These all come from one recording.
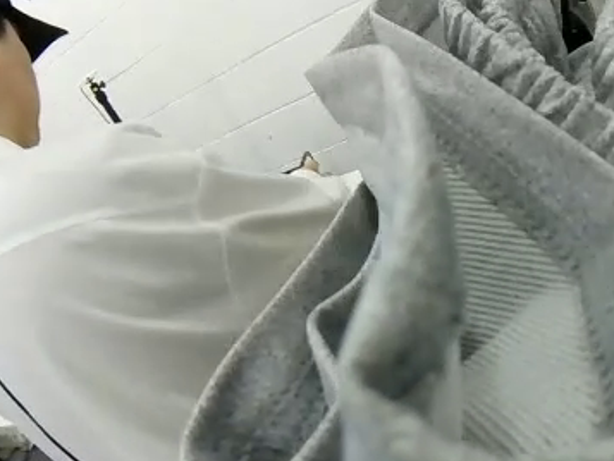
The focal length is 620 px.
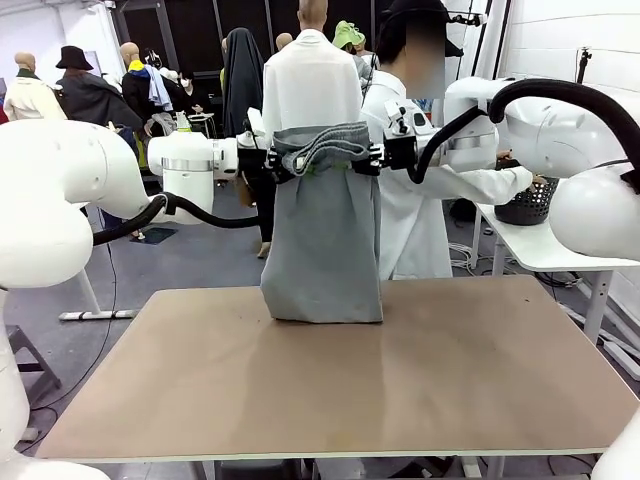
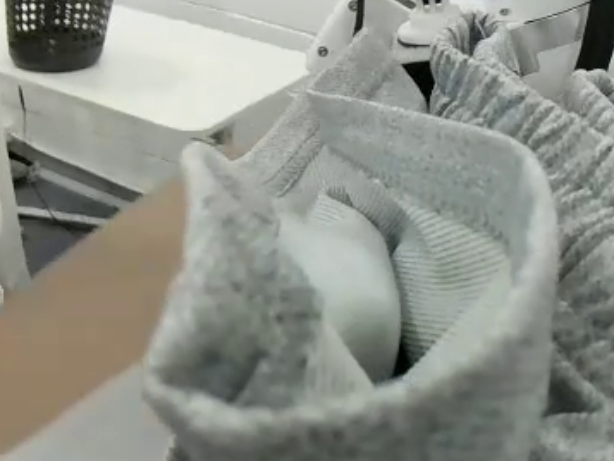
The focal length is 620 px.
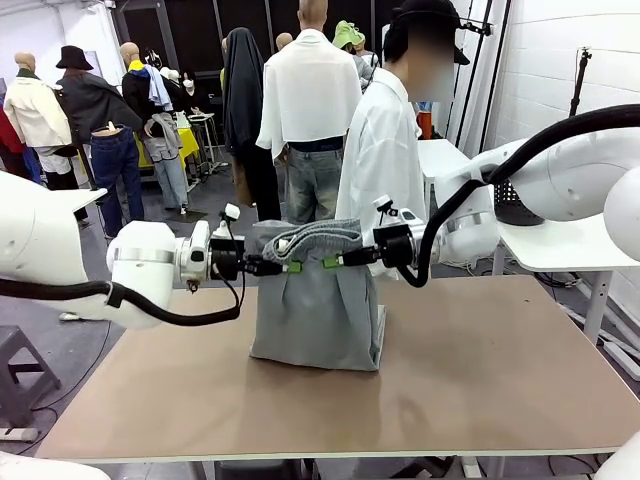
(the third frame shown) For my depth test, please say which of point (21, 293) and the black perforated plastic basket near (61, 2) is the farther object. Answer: black perforated plastic basket near (61, 2)
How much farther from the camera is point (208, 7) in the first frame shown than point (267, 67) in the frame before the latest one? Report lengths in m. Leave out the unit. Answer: 0.58
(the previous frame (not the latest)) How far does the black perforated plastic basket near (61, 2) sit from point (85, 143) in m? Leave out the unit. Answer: 1.20
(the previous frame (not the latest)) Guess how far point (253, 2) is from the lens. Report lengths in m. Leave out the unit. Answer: 1.77
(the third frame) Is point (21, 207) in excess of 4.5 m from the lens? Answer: no
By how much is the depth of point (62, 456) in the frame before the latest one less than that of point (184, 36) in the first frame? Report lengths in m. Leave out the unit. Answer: 1.50
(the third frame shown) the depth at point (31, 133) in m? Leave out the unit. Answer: 2.26
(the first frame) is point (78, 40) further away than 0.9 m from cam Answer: yes
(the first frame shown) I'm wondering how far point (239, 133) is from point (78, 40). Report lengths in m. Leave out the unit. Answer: 0.68
